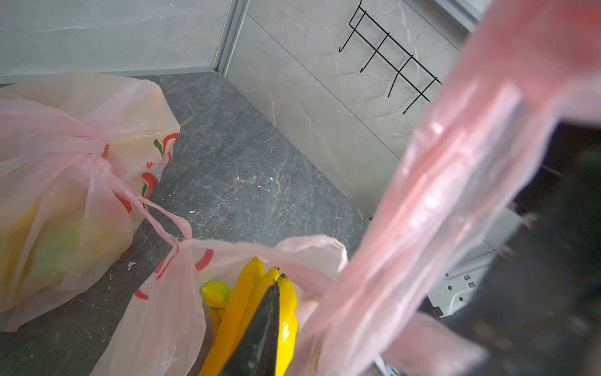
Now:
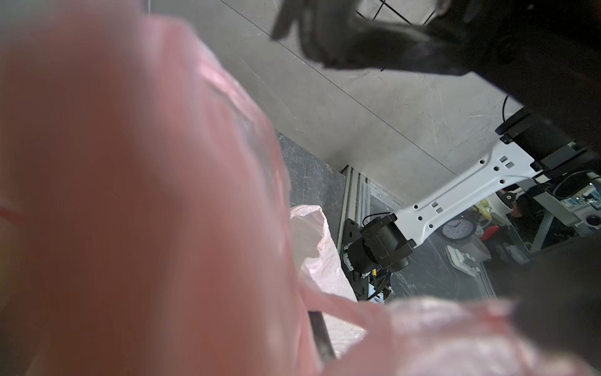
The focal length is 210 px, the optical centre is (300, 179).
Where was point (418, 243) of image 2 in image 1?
[447, 313]
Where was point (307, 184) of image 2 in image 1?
[338, 224]
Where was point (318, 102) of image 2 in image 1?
[359, 150]
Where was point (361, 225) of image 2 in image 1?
hidden
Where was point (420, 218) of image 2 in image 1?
[452, 287]
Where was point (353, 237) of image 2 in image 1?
hidden
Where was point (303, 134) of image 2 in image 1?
[340, 176]
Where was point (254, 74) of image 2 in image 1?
[305, 117]
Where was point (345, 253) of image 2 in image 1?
hidden
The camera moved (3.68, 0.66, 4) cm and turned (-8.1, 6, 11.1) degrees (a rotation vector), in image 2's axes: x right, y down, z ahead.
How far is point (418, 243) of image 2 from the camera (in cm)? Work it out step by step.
Same point in image 1: (447, 313)
Lens distortion: small, but non-square pixels can throw off triangulation
Estimated depth ≈ 36.1 cm
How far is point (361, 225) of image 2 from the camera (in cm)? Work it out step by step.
Same point in image 1: hidden, so can't triangulate
Estimated depth ≈ 56.0 cm
